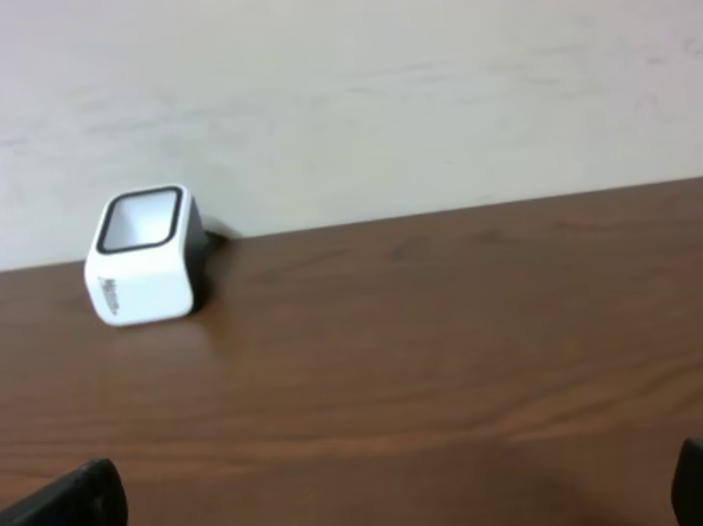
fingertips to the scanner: 429 mm
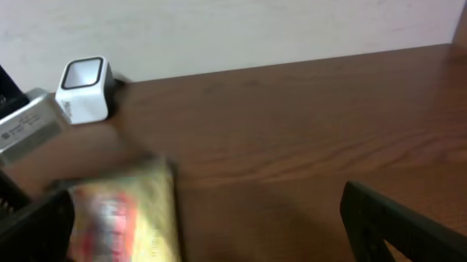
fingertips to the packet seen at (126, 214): 171 mm
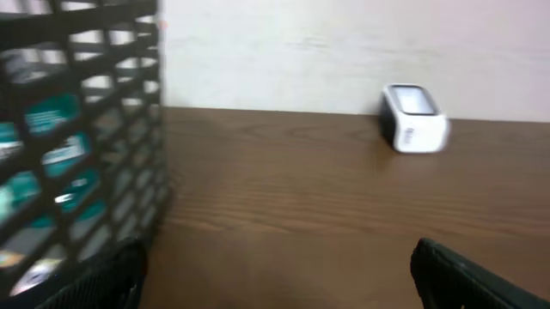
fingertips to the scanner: 445 mm
